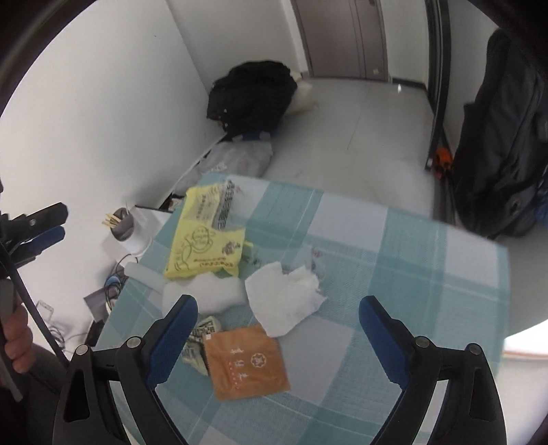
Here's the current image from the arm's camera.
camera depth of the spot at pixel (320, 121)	45.8 inches
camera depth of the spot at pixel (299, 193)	9.6 inches
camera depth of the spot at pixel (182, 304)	3.7 inches
